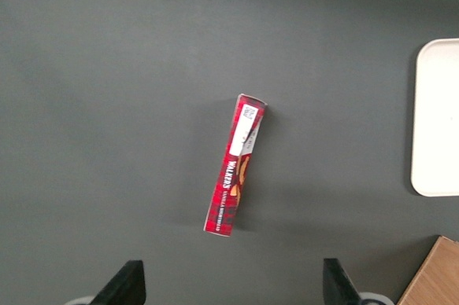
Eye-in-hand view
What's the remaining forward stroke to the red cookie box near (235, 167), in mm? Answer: approx. 289 mm
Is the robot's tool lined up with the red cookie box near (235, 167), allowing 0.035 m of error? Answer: yes
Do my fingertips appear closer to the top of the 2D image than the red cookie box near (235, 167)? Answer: no
